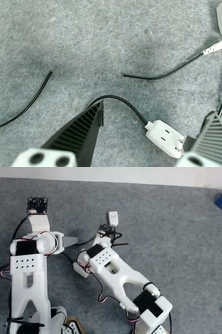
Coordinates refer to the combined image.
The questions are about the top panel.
Query: If I drew a straight line from the grey cloth seen at x=104, y=34 to the socket seen at x=163, y=137, how long would it be? Measure in cm.
Result: 17.6 centimeters
Query: Please report the distance between the lens and the spot at pixel x=212, y=99. Measure in cm.
Result: 22.9 centimeters
Query: distance camera the spot at pixel x=127, y=119
Measure in cm.
Result: 23.0 centimeters
Query: Does the grey cloth seen at x=104, y=34 appear closer to the camera than the socket seen at x=163, y=137 in this picture? Write 1 for yes and 0 for no.
Result: 0
Query: How far is the spot at pixel x=73, y=62 to the spot at pixel x=56, y=71? Measure in cm.
Result: 3.1 centimeters
Query: How far into the scene is the spot at pixel x=105, y=18, counting from the camera? Measure in cm.
Result: 25.7 centimeters
Query: The spot at pixel x=181, y=38 is how far from the camera? Measure in cm.
Result: 24.5 centimeters
